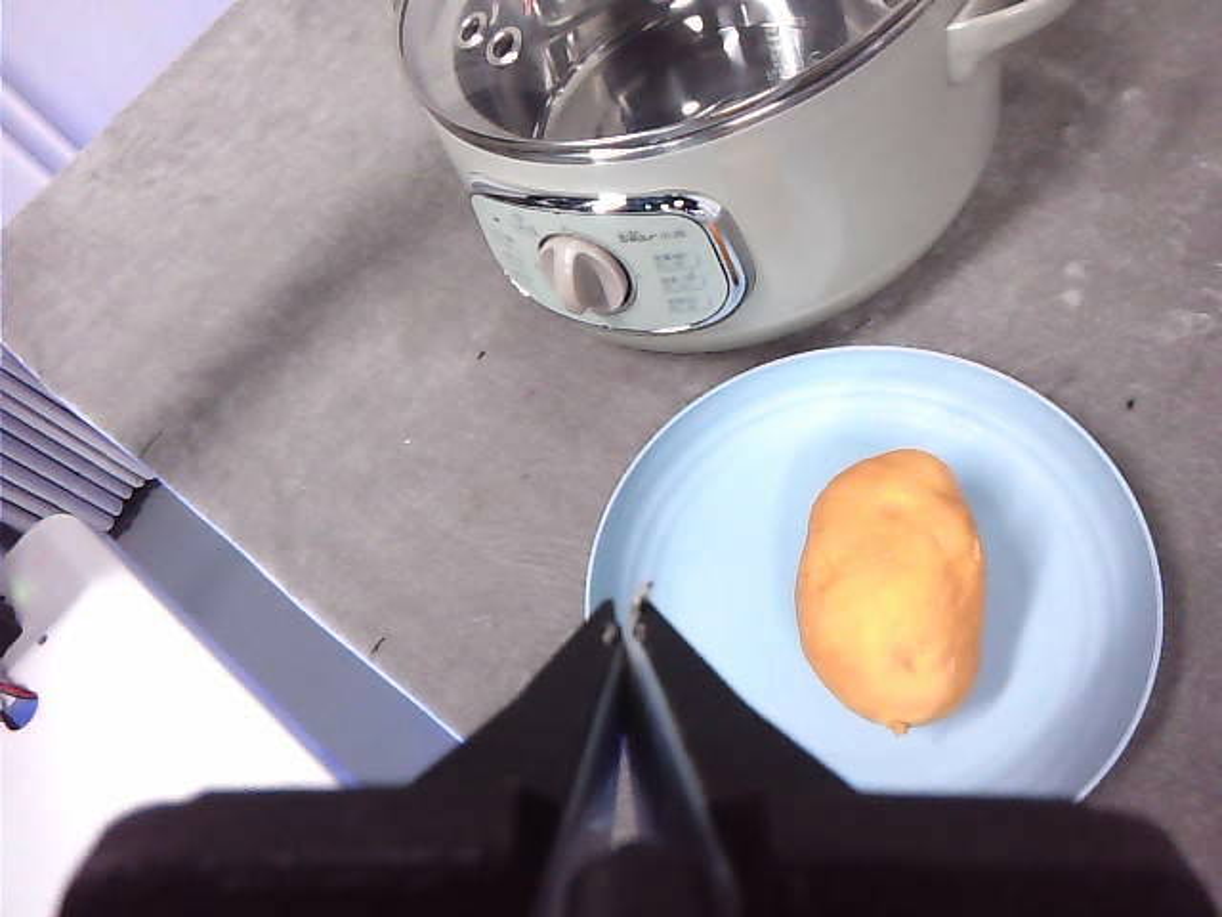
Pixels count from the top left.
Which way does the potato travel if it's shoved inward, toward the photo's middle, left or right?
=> left
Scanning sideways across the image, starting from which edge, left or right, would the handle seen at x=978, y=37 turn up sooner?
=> right
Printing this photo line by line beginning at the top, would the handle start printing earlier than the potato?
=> yes
